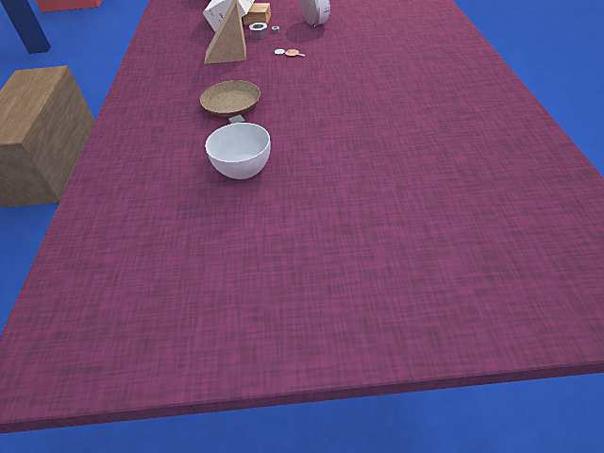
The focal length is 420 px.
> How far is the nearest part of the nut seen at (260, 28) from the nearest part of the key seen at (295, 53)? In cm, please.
Approx. 9.2 centimetres
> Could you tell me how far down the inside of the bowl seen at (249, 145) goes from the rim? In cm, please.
Approx. 4.6 centimetres
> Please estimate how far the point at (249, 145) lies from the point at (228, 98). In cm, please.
Approx. 16.7 centimetres
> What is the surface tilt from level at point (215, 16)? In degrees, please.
Approx. 90°
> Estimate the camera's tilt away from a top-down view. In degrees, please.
Approx. 42°
